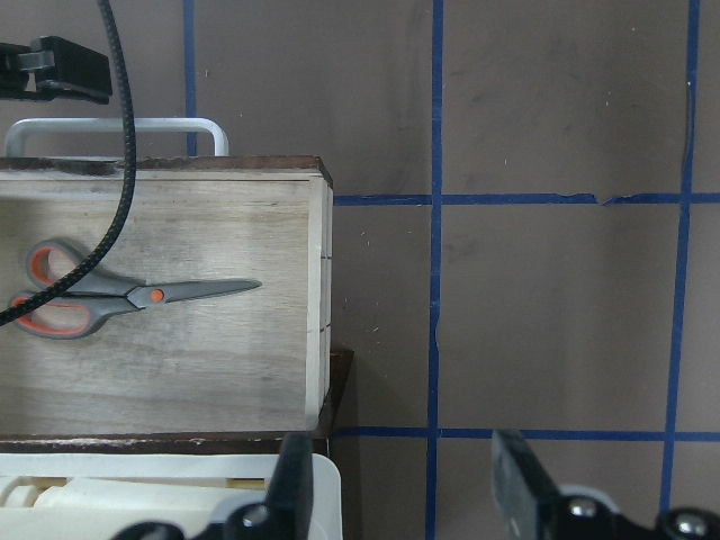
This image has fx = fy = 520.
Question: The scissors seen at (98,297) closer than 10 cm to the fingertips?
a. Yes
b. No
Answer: b. No

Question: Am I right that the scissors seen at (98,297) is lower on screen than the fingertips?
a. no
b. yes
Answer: a. no

